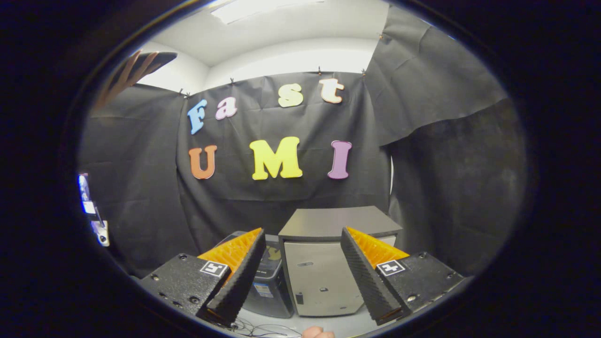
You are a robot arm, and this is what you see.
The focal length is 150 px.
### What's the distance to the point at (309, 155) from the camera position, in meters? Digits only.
1.018

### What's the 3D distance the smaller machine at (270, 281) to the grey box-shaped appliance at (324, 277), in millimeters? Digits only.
211

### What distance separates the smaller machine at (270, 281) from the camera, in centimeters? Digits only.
41.3

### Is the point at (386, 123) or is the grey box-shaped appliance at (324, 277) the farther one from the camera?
point at (386, 123)

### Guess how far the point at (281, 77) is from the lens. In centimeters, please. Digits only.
104.2

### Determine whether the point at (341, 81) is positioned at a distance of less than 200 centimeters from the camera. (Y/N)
Y

